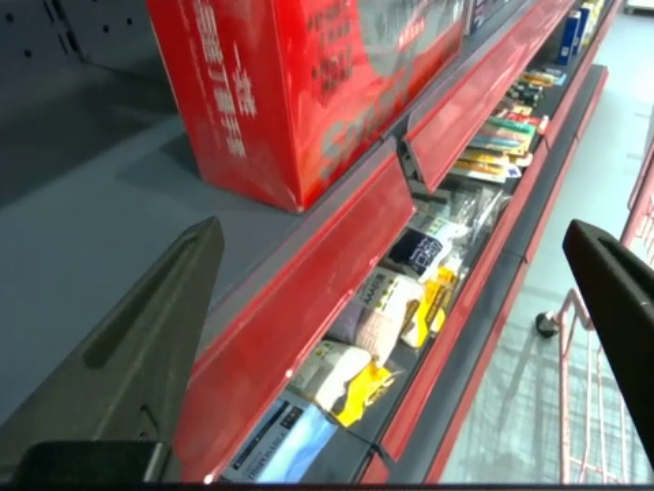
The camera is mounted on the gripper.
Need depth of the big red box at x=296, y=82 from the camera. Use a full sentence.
The big red box at x=296, y=82 sits 17.6 centimeters from the camera.
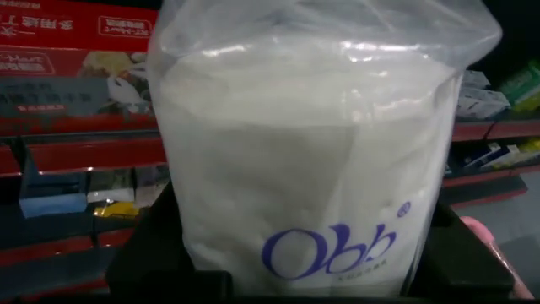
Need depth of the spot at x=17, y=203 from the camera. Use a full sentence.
The spot at x=17, y=203 sits 62.8 centimeters from the camera.
